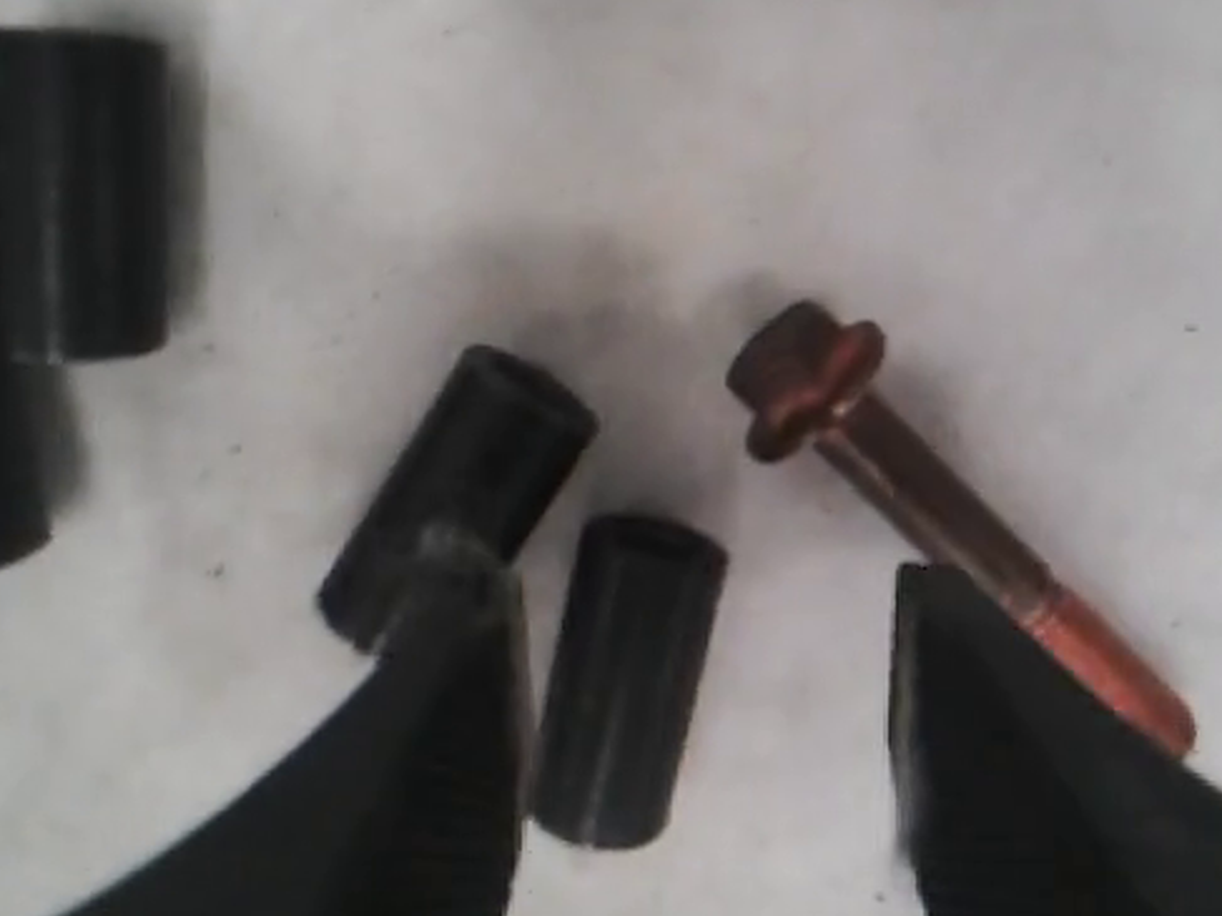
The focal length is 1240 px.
Query: What's the span of the black sleeve along its longest direction (cm)? Answer in JSON.
Result: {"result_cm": 4}
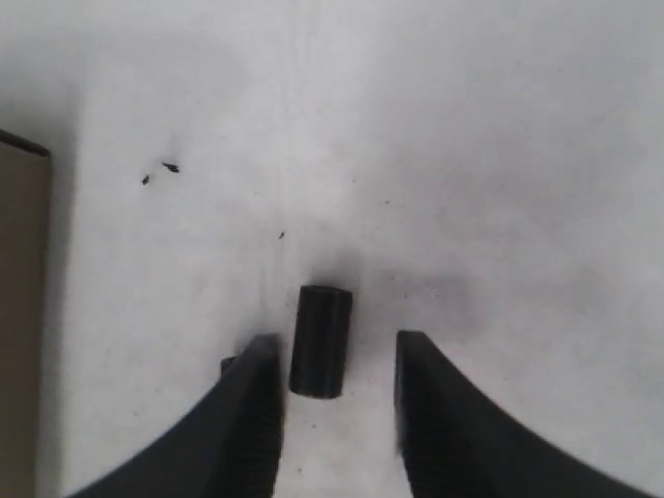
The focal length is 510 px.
Query: What's the span of the short black sleeve along its longest direction (cm)? Answer in JSON.
Result: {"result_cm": 3}
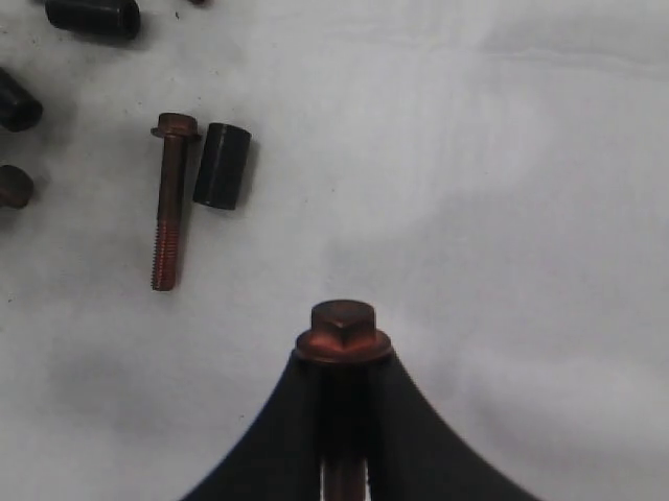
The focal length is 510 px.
Query: What's the span of the sleeve along its longest direction (cm)? Answer in JSON.
Result: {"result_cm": 3}
